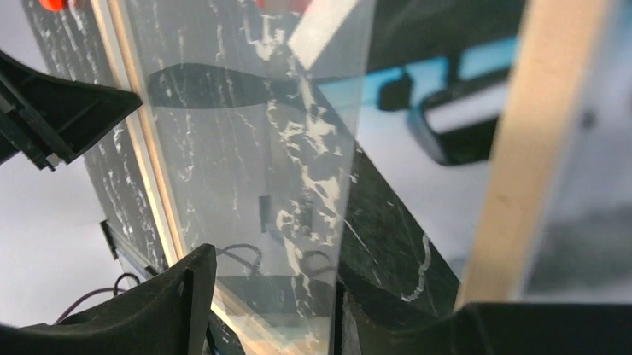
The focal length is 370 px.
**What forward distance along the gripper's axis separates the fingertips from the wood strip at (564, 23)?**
0.6 cm.

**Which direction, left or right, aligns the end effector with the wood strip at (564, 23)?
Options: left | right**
right

